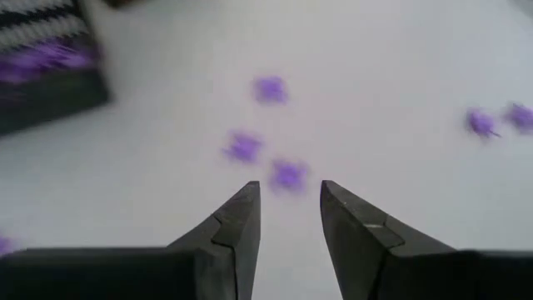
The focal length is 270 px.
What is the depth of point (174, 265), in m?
0.035
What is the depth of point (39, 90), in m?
0.196
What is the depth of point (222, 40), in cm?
27.1
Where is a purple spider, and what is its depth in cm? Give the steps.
Position in the image: (269, 86)
Edges: (255, 89), (285, 89)
Size in the image = 285 - 255 = 30 px
Actual size ≈ 2.7 cm
Distance from the camera = focal length · actual size / size in the image = 270 · 2.7 / 30 = 24.3 cm
